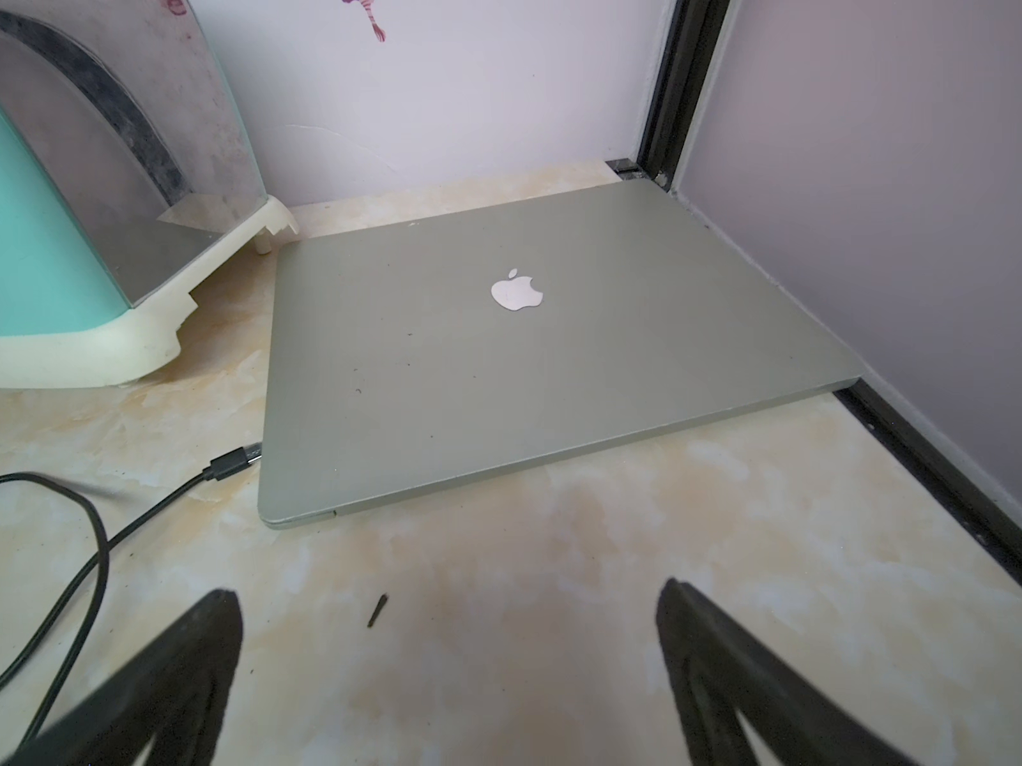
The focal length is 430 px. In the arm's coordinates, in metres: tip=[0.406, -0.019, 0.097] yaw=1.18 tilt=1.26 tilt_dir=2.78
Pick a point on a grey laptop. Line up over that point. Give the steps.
Grey laptop: at (512, 359)
Going straight down, the gripper lands at: (470, 708)
Gap right in the image ≈ 0.029 m
Gap up in the image ≈ 0.158 m
Image right, in the arm's axes = (cos(yaw), sin(yaw)) = (cos(1.18), sin(1.18)) = (0.381, 0.925)
Image up, in the arm's axes = (-sin(yaw), cos(yaw)) = (-0.925, 0.381)
Move = gap right × image right + gap up × image up = 0.029 × (0.381, 0.925) + 0.158 × (-0.925, 0.381) = (-0.135, 0.087) m
New position = tip + move = (0.406, -0.019) + (-0.135, 0.087) = (0.271, 0.068) m
Length of the move = √((-0.135)² + 0.087²) = 0.161 m
Already lined up (within 0.02 m)? 0.161 ≥ 0.02, so no
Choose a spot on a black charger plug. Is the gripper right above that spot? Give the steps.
Black charger plug: at (234, 459)
Going straight down, the gripper lands at: (470, 708)
Gap right in the image ≈ -0.121 m
Gap up in the image ≈ 0.097 m
Image right, in the arm's axes = (cos(yaw), sin(yaw)) = (cos(1.18), sin(1.18)) = (0.381, 0.925)
Image up, in the arm's axes = (-sin(yaw), cos(yaw)) = (-0.925, 0.381)
Move = gap right × image right + gap up × image up = -0.121 × (0.381, 0.925) + 0.097 × (-0.925, 0.381) = (-0.136, -0.075) m
New position = tip + move = (0.406, -0.019) + (-0.136, -0.075) = (0.270, -0.094) m
Length of the move = √((-0.136)² + (-0.075)²) = 0.155 m
Lined up (within 0.02 m)? 0.155 ≥ 0.02, so no
